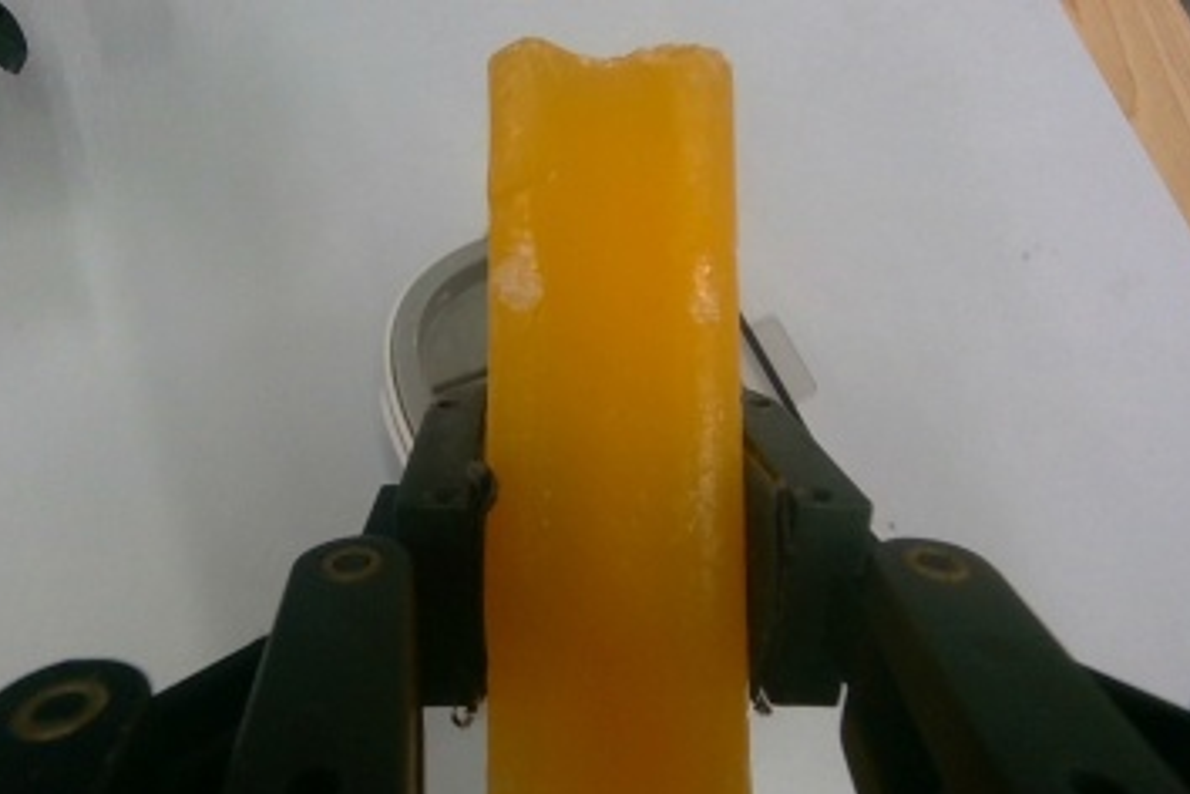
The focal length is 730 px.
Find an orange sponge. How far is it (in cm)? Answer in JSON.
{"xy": [616, 418], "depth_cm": 8.2}
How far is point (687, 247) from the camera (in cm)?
8.2
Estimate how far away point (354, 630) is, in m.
0.06
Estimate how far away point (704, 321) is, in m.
0.08
